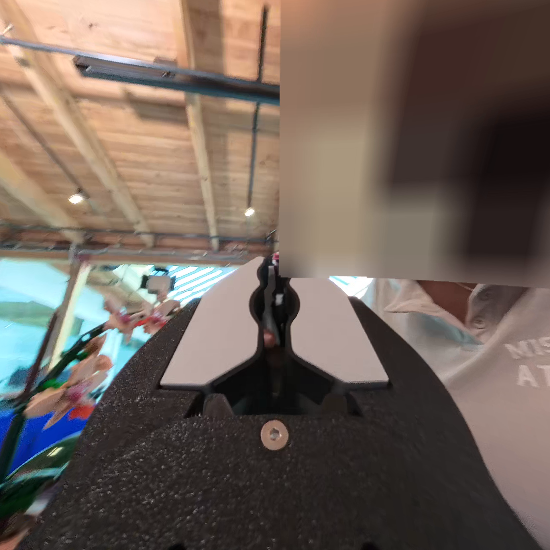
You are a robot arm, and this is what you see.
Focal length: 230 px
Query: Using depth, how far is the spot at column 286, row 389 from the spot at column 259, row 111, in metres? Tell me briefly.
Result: Looks like 2.91 metres.
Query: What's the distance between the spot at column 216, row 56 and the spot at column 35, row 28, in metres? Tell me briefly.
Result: roughly 1.43 metres
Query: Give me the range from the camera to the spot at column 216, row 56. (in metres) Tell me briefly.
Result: Somewhere near 2.04 metres.
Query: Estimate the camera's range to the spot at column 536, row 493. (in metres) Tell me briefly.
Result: 0.16 metres.
